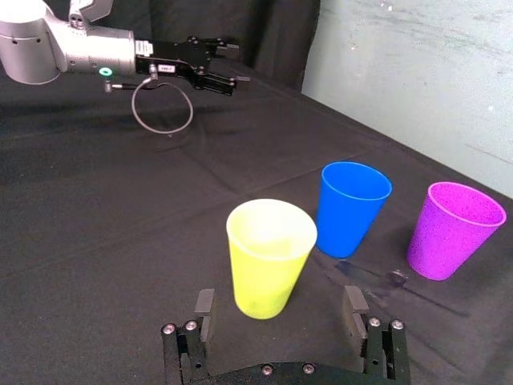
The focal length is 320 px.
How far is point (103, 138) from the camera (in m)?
0.46
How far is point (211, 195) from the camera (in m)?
0.38
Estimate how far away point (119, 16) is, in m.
0.76
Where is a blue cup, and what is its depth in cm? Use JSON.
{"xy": [346, 216], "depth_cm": 27.9}
